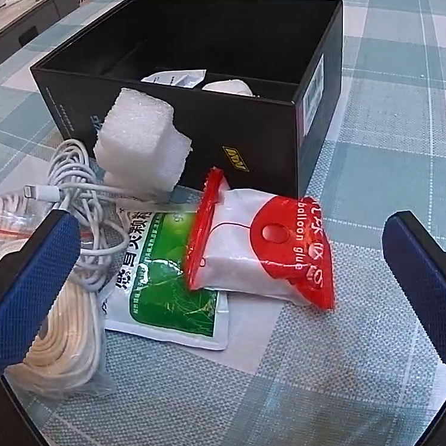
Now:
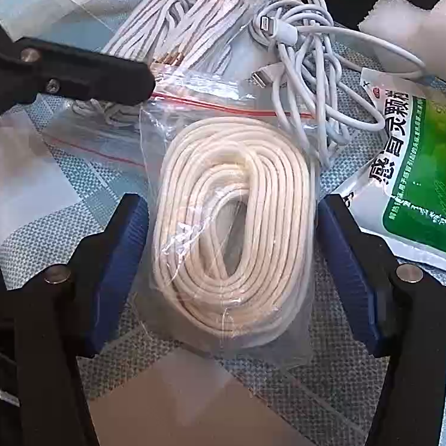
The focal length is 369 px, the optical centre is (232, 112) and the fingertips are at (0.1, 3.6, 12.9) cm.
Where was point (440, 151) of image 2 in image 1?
[173, 254]
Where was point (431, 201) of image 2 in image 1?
[165, 295]
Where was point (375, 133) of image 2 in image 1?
[124, 251]
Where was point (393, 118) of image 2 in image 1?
[131, 236]
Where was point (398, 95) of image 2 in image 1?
[143, 214]
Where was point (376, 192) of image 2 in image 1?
[120, 296]
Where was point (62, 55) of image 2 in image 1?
out of view
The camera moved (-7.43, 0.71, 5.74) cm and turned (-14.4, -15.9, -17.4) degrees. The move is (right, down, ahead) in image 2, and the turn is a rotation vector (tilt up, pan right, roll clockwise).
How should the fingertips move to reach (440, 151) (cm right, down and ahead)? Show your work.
Same point in image 1: (173, 254)
Lens distortion: too large to triangulate
Estimated depth: about 12.4 cm
Right of the camera: about 7.9 cm
Down from the camera: about 1.5 cm
Offset = (right, down, depth) - fingertips = (7.9, 1.5, 12.4) - (0.1, 3.6, 12.9) = (7.8, -2.1, -0.5) cm
Between the fingers? no
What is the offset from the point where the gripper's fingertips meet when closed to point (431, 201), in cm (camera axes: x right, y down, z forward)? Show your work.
Same point in image 1: (165, 295)
Lens distortion: too large to triangulate
Estimated depth: about 11.4 cm
Right of the camera: about 7.0 cm
Down from the camera: about 3.1 cm
Offset = (right, down, depth) - fingertips = (7.0, 3.1, 11.4) - (0.1, 3.6, 12.9) = (6.9, -0.5, -1.5) cm
Between the fingers? no
